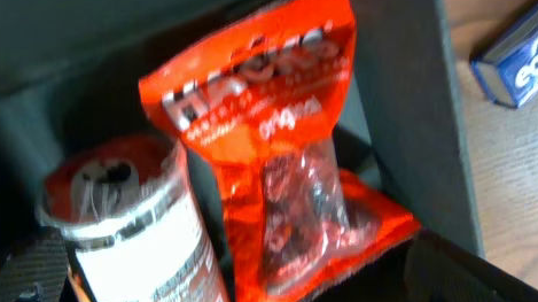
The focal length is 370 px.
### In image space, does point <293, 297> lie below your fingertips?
Yes.

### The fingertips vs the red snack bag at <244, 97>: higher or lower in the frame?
Lower.

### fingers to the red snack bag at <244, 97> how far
7.7 cm.

